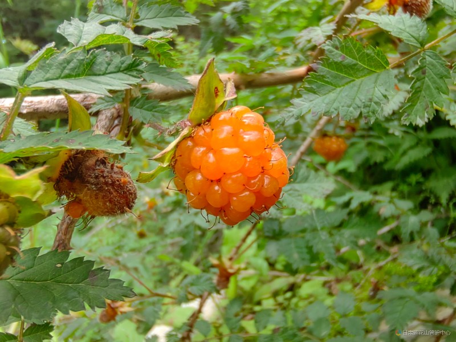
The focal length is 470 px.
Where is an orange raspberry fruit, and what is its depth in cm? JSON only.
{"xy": [231, 166], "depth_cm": 9.0}
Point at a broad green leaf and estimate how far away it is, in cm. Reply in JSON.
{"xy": [86, 72], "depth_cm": 8.8}
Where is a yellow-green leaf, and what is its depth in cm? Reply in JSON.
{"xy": [77, 115], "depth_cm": 9.3}
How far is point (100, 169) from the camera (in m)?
0.094
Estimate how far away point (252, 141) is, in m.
0.090
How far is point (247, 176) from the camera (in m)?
0.091
